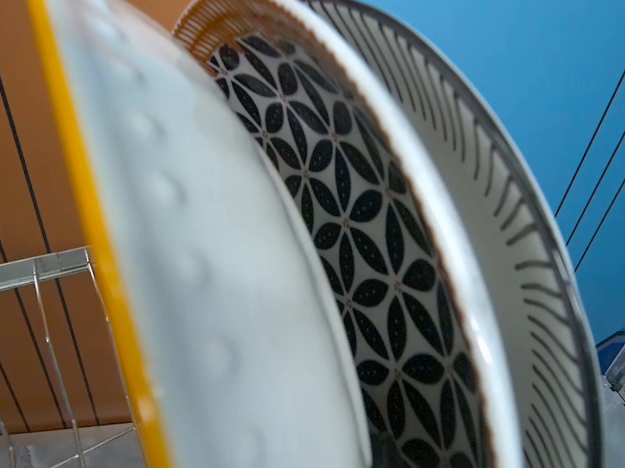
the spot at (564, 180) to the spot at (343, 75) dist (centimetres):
43.8
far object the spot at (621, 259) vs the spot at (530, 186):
spot at (621, 259)
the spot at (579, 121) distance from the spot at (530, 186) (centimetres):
39.2
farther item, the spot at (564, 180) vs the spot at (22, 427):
spot at (22, 427)
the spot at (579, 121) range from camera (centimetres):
38.0
